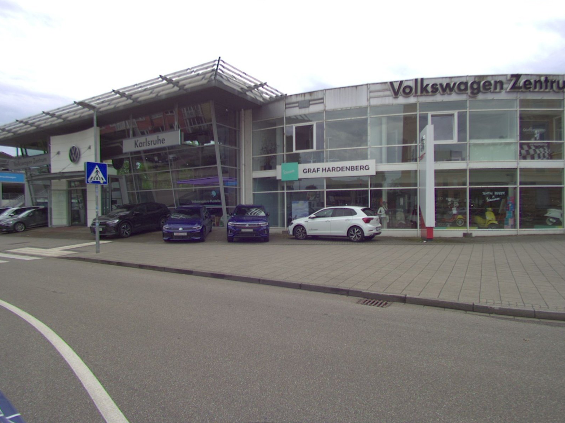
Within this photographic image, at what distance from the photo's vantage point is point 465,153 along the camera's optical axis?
19983 mm

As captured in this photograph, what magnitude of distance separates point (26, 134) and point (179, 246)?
20.0 metres

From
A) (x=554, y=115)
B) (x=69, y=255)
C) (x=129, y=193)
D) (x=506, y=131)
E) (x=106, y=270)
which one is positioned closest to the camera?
(x=106, y=270)

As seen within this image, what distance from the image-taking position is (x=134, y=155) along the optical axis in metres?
24.0

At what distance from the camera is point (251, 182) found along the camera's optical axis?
65.5 ft

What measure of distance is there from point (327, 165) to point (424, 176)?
4.65 m

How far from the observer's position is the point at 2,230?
2215 cm

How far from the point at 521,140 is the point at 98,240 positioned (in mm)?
20344

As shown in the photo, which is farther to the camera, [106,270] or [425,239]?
[425,239]

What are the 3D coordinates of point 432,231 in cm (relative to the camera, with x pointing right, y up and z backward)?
(603, -77, -1458)

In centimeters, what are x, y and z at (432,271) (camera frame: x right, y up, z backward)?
(341, -134, -827)

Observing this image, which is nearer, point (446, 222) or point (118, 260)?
point (118, 260)

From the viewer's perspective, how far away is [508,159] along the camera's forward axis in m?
16.8

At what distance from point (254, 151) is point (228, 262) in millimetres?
11646

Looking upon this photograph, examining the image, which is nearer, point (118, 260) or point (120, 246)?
point (118, 260)

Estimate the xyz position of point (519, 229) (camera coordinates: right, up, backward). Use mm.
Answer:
(10746, -799, -16657)

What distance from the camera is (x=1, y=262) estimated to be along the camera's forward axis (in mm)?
11024

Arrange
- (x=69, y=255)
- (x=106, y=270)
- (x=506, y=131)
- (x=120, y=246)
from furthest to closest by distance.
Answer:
(x=506, y=131), (x=120, y=246), (x=69, y=255), (x=106, y=270)

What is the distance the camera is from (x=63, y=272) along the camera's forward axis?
8.89m

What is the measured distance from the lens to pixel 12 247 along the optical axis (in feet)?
49.0

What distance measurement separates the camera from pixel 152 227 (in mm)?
18628

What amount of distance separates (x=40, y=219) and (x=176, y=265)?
66.2 ft

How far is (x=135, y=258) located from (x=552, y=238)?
16.3 meters
